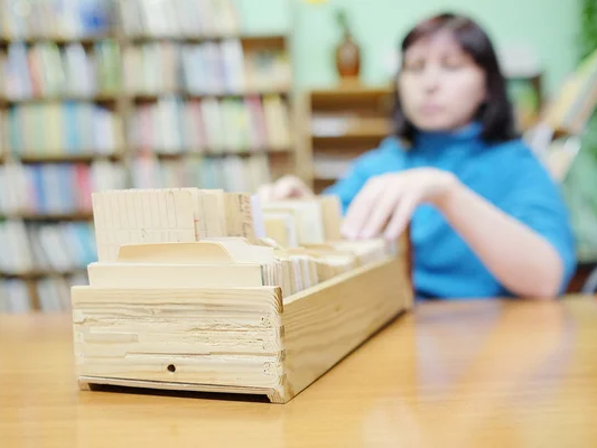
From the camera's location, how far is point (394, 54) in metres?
4.02

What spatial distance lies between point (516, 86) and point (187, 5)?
2049 millimetres

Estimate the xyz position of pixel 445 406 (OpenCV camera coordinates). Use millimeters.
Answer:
(118, 146, 523)

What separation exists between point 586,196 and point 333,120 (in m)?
1.63

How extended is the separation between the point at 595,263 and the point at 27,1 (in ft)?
10.9

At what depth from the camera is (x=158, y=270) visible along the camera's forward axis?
582mm

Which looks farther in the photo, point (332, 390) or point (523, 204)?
point (523, 204)

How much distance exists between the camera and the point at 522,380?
0.60 m

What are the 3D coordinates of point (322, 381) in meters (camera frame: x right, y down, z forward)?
(0.02, 0.15, 0.62)

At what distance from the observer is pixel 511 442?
435mm

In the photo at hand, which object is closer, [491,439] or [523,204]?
[491,439]

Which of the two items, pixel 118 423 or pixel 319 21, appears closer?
pixel 118 423

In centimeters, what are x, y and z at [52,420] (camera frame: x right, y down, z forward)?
(-20, 16, 52)

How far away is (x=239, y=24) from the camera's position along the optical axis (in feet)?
12.2

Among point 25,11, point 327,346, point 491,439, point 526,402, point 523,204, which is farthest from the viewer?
point 25,11

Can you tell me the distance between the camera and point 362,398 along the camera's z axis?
55cm

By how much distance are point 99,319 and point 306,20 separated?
372 cm

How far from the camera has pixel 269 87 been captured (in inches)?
146

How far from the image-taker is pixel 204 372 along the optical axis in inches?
22.2

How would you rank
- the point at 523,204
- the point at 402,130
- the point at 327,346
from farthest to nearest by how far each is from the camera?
the point at 402,130, the point at 523,204, the point at 327,346

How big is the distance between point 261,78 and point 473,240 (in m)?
2.79

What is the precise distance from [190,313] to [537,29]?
407cm

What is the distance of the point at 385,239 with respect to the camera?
1.00 m
